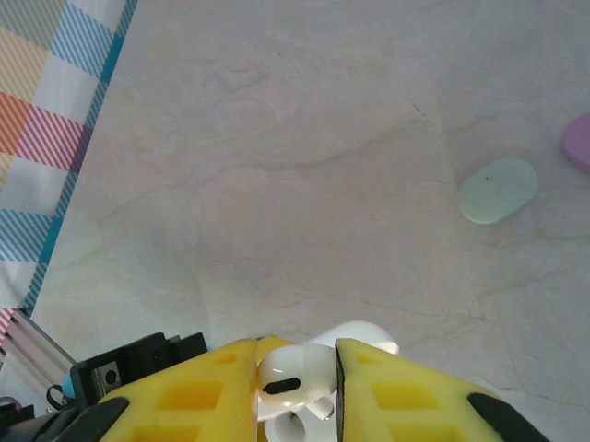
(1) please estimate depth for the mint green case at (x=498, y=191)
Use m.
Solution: 0.282 metres
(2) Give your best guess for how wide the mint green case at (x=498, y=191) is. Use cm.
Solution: 4.1 centimetres
